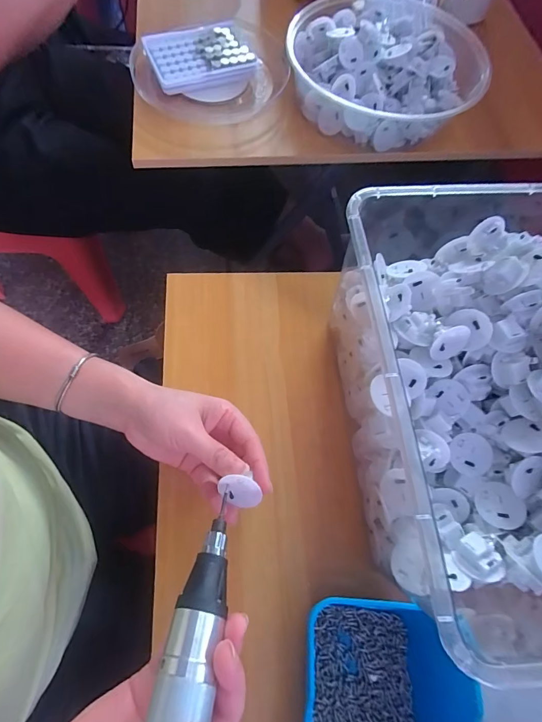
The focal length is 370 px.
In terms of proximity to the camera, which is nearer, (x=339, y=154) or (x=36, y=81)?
(x=339, y=154)

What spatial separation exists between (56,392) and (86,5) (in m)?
1.385

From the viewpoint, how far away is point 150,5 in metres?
0.614

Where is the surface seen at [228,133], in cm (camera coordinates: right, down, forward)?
(-5.6, -28.3, 44.8)

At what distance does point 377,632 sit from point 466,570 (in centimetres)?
8.8

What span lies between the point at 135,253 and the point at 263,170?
0.479 m

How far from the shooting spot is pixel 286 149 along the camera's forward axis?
1.505 feet

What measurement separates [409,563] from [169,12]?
0.885m

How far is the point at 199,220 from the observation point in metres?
0.701

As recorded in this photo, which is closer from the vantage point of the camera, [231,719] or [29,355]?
[231,719]

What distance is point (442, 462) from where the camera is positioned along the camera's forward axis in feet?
0.987

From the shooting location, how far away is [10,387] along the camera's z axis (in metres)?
0.285

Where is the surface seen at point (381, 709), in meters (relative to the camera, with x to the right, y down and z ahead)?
(0.079, 0.258, 0.286)

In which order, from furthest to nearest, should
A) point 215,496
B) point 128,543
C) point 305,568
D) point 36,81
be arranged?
1. point 36,81
2. point 128,543
3. point 305,568
4. point 215,496

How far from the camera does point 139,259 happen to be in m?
0.979

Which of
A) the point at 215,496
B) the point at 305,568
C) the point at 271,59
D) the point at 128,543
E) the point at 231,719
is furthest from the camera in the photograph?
the point at 271,59

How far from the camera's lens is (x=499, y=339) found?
309 mm

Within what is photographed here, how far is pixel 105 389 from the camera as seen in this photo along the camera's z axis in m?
0.283

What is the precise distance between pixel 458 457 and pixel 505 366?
8.2cm

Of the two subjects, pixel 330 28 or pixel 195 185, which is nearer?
pixel 330 28

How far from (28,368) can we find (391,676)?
0.370 m

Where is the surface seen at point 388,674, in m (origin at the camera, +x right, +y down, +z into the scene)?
(0.087, 0.240, 0.295)

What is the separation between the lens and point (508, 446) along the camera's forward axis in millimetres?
317
